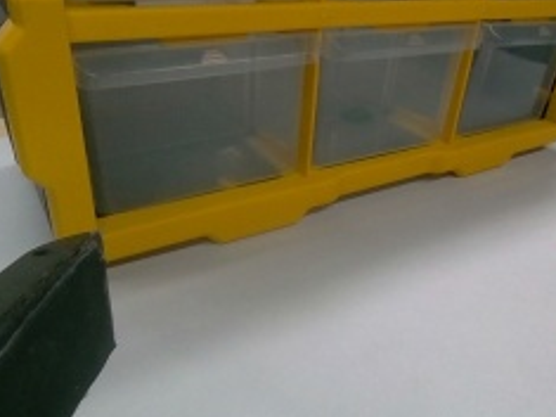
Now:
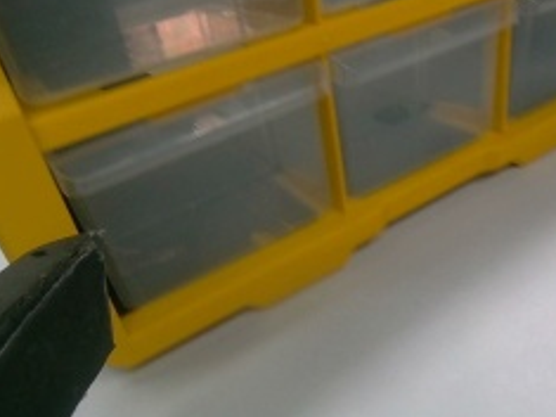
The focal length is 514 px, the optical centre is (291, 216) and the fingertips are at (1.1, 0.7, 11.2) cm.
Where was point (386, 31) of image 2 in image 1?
[373, 25]
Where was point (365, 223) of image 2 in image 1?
[322, 189]
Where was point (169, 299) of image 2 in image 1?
[140, 214]
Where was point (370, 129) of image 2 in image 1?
[336, 120]
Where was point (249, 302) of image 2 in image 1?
[209, 232]
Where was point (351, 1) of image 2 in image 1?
out of view
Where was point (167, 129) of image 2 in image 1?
[178, 54]
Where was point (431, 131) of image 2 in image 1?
[389, 132]
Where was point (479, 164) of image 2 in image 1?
[425, 165]
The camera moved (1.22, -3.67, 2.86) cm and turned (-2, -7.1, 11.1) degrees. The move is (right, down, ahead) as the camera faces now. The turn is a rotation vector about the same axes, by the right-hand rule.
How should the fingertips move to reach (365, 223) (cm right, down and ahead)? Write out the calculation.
Match in image 1: (322, 189)
Lens distortion: small
Without the rotation = (322, 189) rotated by (2, 7.1, -11.1) degrees = (379, 159)
Disparity in y = 159 - 223 = -64 px
Pixels from centre = 159 - 216 = -57 px
Depth = (focal length * move down - pixels from centre * move ahead) / disparity = (514 * (-3.67) - (-57) * 2.86) / (-64) = (-1886.38 - (-163.02)) / (-64) = -1723.36 / (-64) = 26.9 cm
Right of the camera = (x - centre x) * depth / focal length = (365 - 291) * 26.9 / 514 = 3.9 cm
Down from the camera = (y - centre y) * depth / focal length = (223 - 216) * 26.9 / 514 = 0.4 cm
Offset = (right, down, depth) - fingertips = (3.9, 0.4, 26.9) - (1.1, 0.7, 11.2) = (2.8, -0.3, 15.7) cm
Between the fingers? no
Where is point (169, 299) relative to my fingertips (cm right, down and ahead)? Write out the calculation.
Match in image 1: (140, 214)
Lens distortion: small
Without the rotation = (140, 214) rotated by (2, 7.1, -11.1) degrees = (207, 219)
Disparity in y = 219 - 299 = -80 px
Pixels from centre = 219 - 216 = 3 px
Depth = (focal length * move down - pixels from centre * move ahead) / disparity = (514 * (-3.67) - 3 * 2.86) / (-80) = (-1886.38 - 8.58) / (-80) = -1894.96 / (-80) = 23.7 cm
Right of the camera = (x - centre x) * depth / focal length = (169 - 291) * 23.7 / 514 = -5.6 cm
Down from the camera = (y - centre y) * depth / focal length = (299 - 216) * 23.7 / 514 = 3.8 cm
Offset = (right, down, depth) - fingertips = (-5.6, 3.8, 23.7) - (1.1, 0.7, 11.2) = (-6.7, 3.1, 12.5) cm
Between the fingers? no
